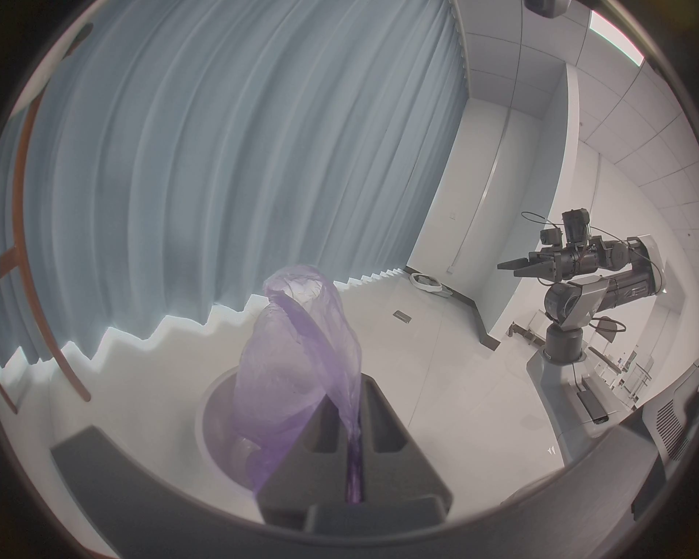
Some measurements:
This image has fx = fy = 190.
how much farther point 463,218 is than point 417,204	0.356 m
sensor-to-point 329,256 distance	1.046 m
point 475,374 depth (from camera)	0.861 m
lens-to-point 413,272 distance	2.355 m
